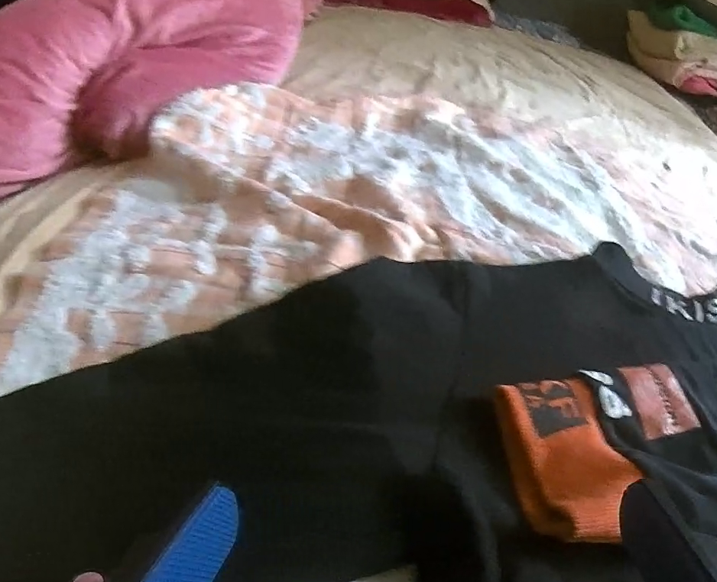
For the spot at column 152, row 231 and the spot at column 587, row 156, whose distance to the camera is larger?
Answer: the spot at column 587, row 156
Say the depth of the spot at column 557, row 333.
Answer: about 24.8 centimeters
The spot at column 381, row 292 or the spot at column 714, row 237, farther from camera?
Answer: the spot at column 714, row 237
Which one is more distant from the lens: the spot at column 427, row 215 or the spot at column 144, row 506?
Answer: the spot at column 427, row 215
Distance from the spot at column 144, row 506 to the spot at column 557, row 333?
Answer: about 22.6 centimeters
